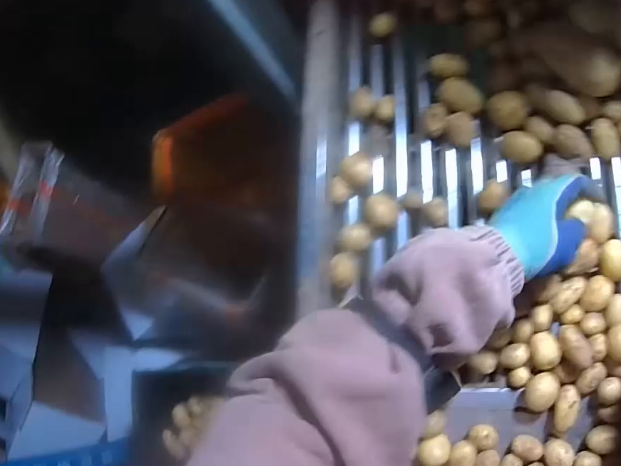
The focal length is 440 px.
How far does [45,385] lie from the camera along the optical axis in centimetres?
108.7

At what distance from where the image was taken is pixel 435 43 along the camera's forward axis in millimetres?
547

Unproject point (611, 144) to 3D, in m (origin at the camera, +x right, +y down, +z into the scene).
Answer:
(0.354, -0.115, 0.425)

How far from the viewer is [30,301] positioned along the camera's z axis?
1.091 metres

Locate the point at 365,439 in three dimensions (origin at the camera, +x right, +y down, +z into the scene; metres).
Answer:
(0.034, 0.131, 0.256)

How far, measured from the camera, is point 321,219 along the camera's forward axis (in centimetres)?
50.8

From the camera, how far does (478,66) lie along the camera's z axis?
1.651ft

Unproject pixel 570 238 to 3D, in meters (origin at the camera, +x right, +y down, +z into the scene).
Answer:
(0.224, 0.001, 0.331)

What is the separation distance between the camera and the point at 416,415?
278 mm

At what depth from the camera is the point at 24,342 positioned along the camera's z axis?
101.7cm

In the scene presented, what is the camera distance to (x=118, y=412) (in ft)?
3.786

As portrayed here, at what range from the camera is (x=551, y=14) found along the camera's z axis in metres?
0.423

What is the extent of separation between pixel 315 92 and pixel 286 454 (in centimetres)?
42.5
